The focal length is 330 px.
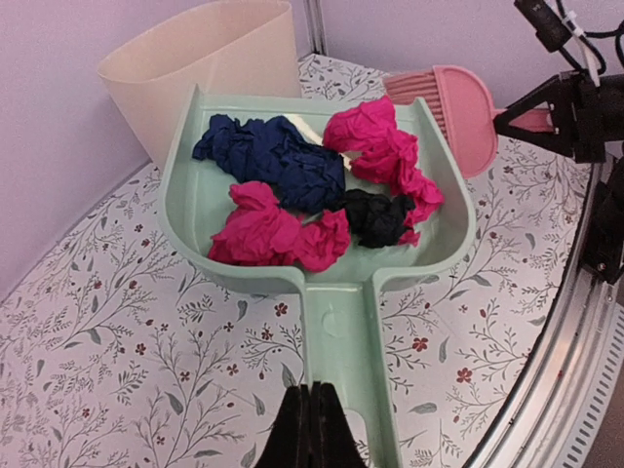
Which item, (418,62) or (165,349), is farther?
(418,62)

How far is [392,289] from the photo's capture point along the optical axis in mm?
123

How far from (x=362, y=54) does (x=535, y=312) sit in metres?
0.705

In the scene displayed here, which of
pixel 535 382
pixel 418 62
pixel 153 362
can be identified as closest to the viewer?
pixel 535 382

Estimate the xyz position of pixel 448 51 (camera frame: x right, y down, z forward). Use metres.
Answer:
(0.294, -0.375, 0.588)

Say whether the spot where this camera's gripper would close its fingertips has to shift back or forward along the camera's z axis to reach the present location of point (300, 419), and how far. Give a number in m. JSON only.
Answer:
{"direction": "back", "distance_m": 0.021}

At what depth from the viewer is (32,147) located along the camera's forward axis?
0.429 metres

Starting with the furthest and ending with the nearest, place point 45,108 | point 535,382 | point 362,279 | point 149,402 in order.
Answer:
point 45,108, point 149,402, point 535,382, point 362,279

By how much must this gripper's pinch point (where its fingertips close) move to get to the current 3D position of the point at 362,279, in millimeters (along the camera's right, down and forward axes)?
(23, -30, 50)

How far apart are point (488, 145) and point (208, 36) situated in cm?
39.7

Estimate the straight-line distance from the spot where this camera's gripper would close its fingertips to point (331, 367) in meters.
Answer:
0.014

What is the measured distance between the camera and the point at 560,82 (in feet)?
0.634

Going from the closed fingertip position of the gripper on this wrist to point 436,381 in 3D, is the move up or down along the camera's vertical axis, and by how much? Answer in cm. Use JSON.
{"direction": "down", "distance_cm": 11.2}

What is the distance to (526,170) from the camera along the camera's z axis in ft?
1.528

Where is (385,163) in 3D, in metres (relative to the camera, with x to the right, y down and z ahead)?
(0.036, -0.031, 0.151)

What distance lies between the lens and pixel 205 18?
1.283 ft

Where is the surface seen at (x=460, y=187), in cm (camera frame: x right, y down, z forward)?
(7.1, -2.0, 14.4)

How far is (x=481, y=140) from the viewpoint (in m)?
0.290

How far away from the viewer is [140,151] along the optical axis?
24.08 inches

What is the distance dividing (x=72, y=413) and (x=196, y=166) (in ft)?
1.399

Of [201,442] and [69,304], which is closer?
[201,442]

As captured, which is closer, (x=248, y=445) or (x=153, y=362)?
(x=248, y=445)

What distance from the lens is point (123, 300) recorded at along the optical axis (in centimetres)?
42.8

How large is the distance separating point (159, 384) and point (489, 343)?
0.396m

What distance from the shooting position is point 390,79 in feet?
1.047

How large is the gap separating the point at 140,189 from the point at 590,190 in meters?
0.803

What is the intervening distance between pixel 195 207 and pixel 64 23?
1.709 ft
